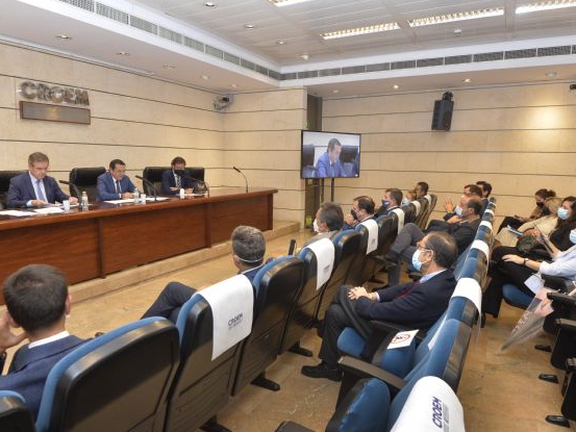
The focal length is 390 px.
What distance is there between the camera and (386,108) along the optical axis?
864 cm

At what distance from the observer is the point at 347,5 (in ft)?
16.3

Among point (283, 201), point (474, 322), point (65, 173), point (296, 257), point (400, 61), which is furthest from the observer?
point (283, 201)

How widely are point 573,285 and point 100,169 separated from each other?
555cm

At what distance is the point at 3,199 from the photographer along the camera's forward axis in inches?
165

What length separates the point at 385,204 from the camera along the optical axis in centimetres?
535

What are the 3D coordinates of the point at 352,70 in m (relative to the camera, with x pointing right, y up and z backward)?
(1.21, 2.75, -7.38)

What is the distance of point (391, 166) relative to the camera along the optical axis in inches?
344

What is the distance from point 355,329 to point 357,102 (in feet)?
24.4

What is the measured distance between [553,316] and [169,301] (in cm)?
256

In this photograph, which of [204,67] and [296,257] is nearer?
[296,257]

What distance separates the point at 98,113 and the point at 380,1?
14.9 feet

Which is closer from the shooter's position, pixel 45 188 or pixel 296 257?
pixel 296 257

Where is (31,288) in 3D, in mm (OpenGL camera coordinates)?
(-854, -243, -1277)

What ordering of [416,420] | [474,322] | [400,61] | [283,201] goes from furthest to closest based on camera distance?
[283,201]
[400,61]
[474,322]
[416,420]

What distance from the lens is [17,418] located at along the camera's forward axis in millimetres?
809

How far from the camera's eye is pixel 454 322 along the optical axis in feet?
4.34

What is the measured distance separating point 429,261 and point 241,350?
116 cm

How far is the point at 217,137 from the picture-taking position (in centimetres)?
890

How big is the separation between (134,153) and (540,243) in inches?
245

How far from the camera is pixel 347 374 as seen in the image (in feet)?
5.24

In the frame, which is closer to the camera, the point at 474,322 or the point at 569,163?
the point at 474,322

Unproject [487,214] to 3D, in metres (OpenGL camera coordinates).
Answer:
(2.36, 0.01, -4.67)
